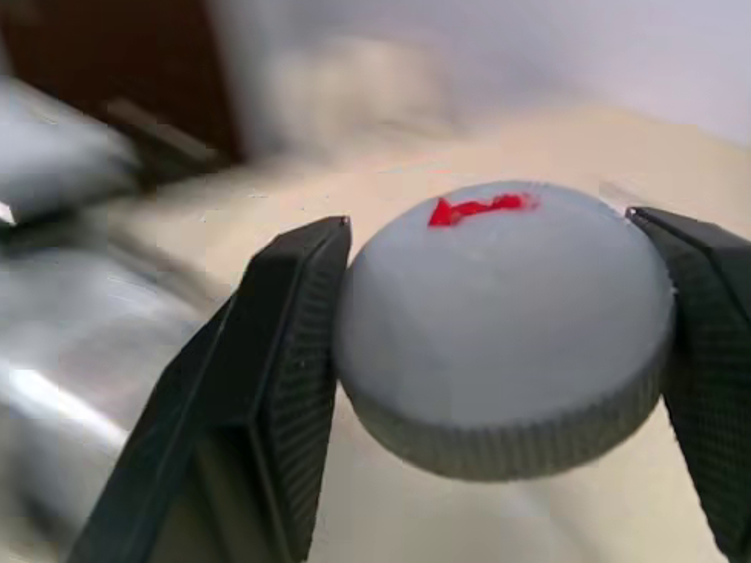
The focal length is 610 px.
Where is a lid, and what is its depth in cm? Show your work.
Pixel: (501, 344)
Endpoints: (337, 331), (671, 331)
Size in the image = 671 - 337 = 334 px
Real size ≈ 4.3 cm
Distance = focal length · real size / size in the image = 610 · 4.3 / 334 = 7.9 cm
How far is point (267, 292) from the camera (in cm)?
7.1
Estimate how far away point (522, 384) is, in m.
0.07
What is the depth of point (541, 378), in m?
0.07
